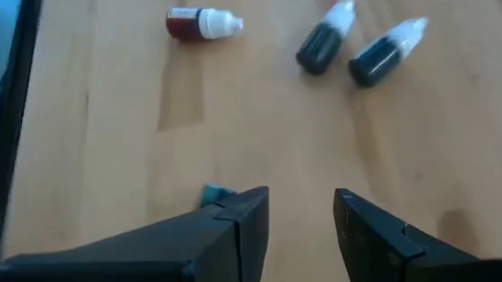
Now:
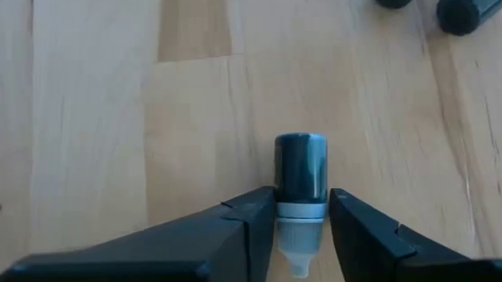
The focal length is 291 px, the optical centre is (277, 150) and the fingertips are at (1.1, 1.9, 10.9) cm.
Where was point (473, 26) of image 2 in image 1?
[371, 82]
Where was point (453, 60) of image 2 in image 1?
[367, 107]
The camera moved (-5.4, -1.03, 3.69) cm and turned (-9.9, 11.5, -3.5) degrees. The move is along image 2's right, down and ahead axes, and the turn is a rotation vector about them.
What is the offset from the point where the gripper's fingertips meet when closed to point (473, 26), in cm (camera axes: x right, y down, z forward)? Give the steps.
Same point in image 1: (371, 82)
Lens distortion: small
With the camera's turn undone = (371, 82) rotated by (9.9, -11.5, 3.5) degrees = (318, 35)
Parallax in x = 318 - 473 = -155 px
Pixels from centre = 318 - 277 = 41 px
Depth = (focal length * move right - pixels from centre * move ahead) / parallax = (291 * (-5.4) - 41 * 3.69) / (-155) = (-1571.4 - 151.29) / (-155) = -1722.69 / (-155) = 11.1 cm
Right of the camera = (x - centre x) * depth / focal length = (473 - 277) * 11.1 / 291 = 7.5 cm
Down from the camera = (y - centre y) * depth / focal length = (26 - 150) * 11.1 / 291 = -4.7 cm
Offset = (right, down, depth) - fingertips = (7.5, -4.7, 11.1) - (1.1, 1.9, 10.9) = (6.4, -6.6, 0.2) cm
Between the fingers? no
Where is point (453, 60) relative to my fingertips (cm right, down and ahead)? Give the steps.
Same point in image 1: (367, 107)
Lens distortion: small
With the camera's turn undone = (367, 107) rotated by (9.9, -11.5, 3.5) degrees = (312, 60)
Parallax in x = 312 - 453 = -141 px
Pixels from centre = 312 - 277 = 35 px
Depth = (focal length * move right - pixels from centre * move ahead) / parallax = (291 * (-5.4) - 35 * 3.69) / (-141) = (-1571.4 - 129.15) / (-141) = -1700.55 / (-141) = 12.1 cm
Right of the camera = (x - centre x) * depth / focal length = (453 - 277) * 12.1 / 291 = 7.3 cm
Down from the camera = (y - centre y) * depth / focal length = (60 - 150) * 12.1 / 291 = -3.7 cm
Offset = (right, down, depth) - fingertips = (7.3, -3.7, 12.1) - (1.1, 1.9, 10.9) = (6.2, -5.6, 1.2) cm
Between the fingers? no
